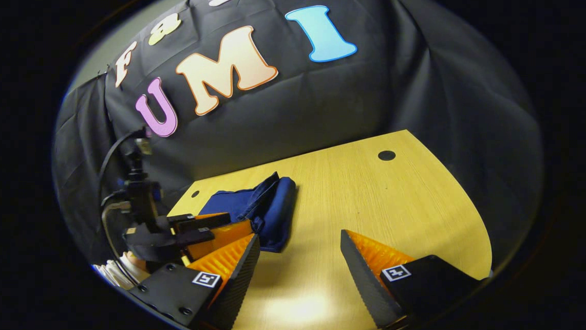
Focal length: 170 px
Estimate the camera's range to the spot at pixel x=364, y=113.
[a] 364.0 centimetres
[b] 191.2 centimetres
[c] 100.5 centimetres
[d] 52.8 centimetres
d
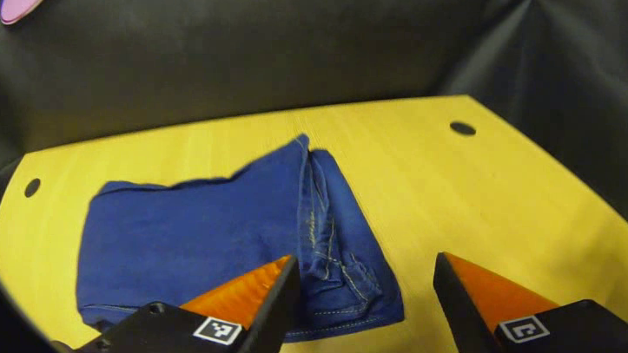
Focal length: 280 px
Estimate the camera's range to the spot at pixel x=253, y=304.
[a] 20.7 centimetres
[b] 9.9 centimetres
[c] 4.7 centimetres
b
